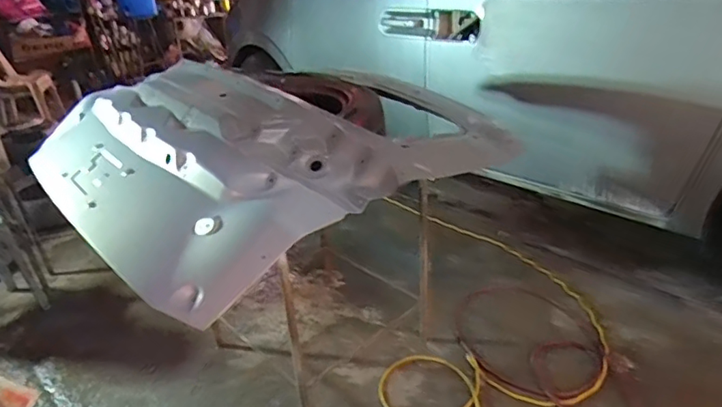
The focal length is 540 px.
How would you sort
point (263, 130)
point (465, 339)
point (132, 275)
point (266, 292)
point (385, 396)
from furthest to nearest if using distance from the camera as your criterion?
point (266, 292) → point (465, 339) → point (385, 396) → point (263, 130) → point (132, 275)

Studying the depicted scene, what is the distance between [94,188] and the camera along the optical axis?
1376mm

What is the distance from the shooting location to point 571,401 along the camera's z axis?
1839 mm

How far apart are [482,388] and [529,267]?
0.92m

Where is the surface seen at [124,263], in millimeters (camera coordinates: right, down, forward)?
(-482, 122, 1111)

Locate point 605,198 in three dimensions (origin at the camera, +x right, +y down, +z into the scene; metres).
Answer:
(1.094, -0.023, 2.435)

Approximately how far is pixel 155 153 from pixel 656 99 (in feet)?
5.61

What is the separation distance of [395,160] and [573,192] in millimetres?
1493

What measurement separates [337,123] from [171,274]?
53.1 centimetres

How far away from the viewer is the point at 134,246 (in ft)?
3.74

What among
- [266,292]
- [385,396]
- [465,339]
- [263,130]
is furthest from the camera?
[266,292]

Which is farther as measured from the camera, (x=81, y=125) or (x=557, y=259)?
(x=557, y=259)

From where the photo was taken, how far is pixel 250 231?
111.0cm

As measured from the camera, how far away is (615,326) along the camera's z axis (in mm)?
2118

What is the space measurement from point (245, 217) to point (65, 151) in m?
0.80

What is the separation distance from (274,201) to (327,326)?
4.326 feet

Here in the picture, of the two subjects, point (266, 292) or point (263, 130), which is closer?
point (263, 130)

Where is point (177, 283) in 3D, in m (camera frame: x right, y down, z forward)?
(-0.361, 0.158, 1.074)

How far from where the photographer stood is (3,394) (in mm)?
1466

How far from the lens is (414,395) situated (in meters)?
1.92

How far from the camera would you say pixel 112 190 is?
1.33 metres

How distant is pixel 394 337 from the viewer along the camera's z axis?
220.5 centimetres
